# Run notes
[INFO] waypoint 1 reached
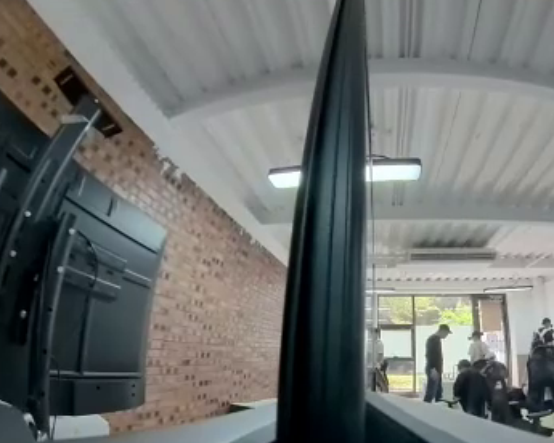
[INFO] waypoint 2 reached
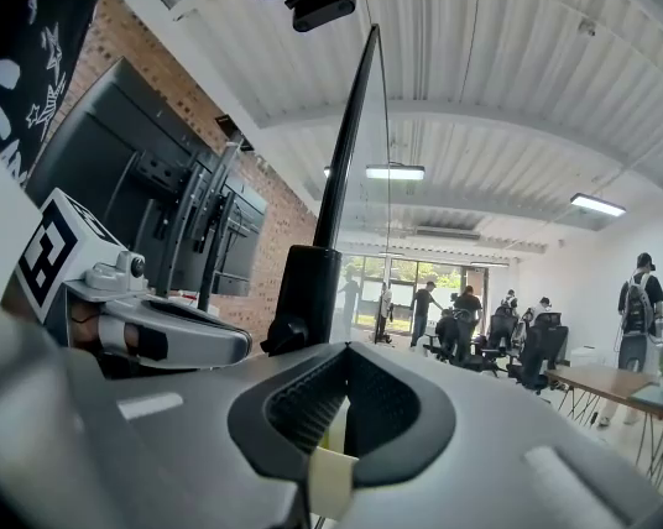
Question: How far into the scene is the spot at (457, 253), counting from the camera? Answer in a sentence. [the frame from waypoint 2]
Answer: The spot at (457, 253) sits 13.1ft from the camera.

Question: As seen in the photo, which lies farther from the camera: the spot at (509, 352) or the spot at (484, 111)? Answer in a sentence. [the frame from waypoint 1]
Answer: Seen from the camera, of the spot at (509, 352) and the spot at (484, 111) the further one is the spot at (509, 352).

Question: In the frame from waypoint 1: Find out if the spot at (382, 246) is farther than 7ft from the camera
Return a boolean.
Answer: True

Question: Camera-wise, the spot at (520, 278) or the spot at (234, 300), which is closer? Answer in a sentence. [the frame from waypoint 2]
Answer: Of the spot at (520, 278) and the spot at (234, 300), the camera is closer to the spot at (234, 300).

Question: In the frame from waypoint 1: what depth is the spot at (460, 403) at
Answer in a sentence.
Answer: The photo places the spot at (460, 403) at a depth of 4.6ft.

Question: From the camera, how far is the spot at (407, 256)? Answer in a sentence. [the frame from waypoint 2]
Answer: The spot at (407, 256) lies at roughly 14.6ft from the camera.

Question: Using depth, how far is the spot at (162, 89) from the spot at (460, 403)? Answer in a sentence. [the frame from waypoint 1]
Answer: Between the spot at (162, 89) and the spot at (460, 403), the distance is 11.7ft.

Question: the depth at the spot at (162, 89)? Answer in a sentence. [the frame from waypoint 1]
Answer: Relative to the camera, the spot at (162, 89) sits at a depth of 5.5ft.

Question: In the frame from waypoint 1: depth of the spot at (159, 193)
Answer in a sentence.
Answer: The z-distance from the camera to the spot at (159, 193) is 5.3ft.

